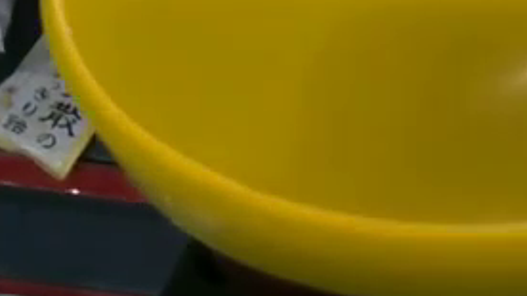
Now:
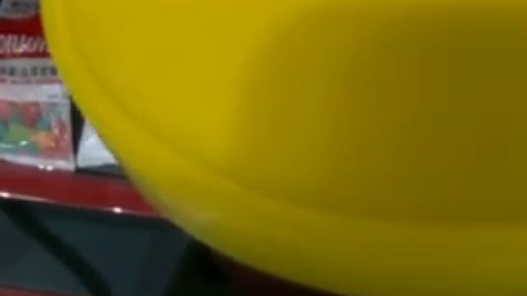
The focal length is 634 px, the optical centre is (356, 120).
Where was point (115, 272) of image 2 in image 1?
out of view
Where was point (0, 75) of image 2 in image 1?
out of view
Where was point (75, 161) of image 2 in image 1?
out of view
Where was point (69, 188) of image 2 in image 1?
out of view
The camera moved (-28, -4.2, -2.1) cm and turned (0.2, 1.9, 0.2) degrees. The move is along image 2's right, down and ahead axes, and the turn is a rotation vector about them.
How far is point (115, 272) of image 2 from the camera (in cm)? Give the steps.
Same point in image 1: out of view, so can't triangulate
Depth by eye ≈ 101.2 cm
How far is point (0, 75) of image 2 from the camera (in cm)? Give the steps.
Same point in image 1: out of view, so can't triangulate
Depth by eye ≈ 67.9 cm
